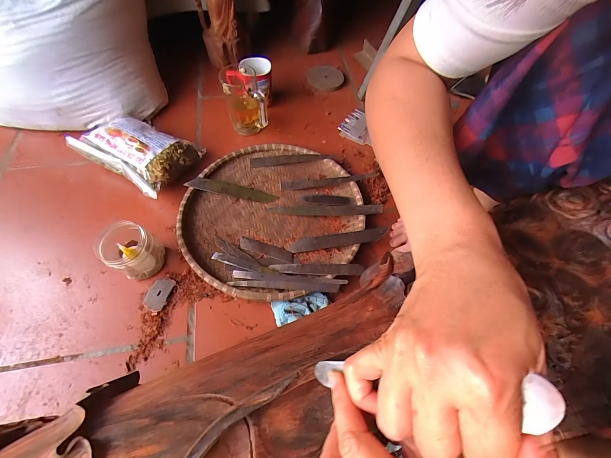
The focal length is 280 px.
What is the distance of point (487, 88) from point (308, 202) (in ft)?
1.19

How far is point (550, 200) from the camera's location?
30.7 cm

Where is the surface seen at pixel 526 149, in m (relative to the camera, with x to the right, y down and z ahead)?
(0.217, -0.079, 0.280)

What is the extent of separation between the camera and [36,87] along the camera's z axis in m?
0.58

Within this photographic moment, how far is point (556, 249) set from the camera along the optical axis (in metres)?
0.27

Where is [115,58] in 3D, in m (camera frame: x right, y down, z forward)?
(-0.397, -0.355, 0.595)

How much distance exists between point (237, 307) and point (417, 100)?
15.35 inches

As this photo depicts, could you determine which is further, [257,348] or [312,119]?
[312,119]

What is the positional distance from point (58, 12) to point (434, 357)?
830mm

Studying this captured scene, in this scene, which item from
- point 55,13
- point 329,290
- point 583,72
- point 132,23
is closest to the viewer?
point 583,72

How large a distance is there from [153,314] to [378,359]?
1.355 ft

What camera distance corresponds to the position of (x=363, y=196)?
574 mm

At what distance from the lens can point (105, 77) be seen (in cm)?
60.2

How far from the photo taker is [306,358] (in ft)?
0.73

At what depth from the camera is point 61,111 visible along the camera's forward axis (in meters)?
0.61

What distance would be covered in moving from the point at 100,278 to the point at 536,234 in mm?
629

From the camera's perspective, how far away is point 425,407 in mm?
135

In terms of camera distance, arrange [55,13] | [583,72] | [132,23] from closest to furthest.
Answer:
1. [583,72]
2. [55,13]
3. [132,23]

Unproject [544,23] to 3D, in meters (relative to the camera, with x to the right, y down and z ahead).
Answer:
(0.159, -0.136, 0.189)

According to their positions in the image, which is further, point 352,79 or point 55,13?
point 352,79

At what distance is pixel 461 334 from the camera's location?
0.13m

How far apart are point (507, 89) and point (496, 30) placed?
47 mm
